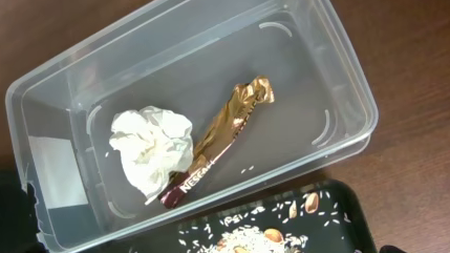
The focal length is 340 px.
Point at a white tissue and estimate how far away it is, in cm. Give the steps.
Pixel: (151, 139)
Edge pixels: (121, 164), (191, 129)
Size in the image = √((191 − 121)² + (164 − 129)²) = 78 px
Actual size ≈ 8.1 cm
Depth = focal length × actual size / size in the image = 340 × 8.1 / 78 = 35.3 cm
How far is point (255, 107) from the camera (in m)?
0.375
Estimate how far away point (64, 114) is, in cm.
41.6
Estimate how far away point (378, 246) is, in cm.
32.6
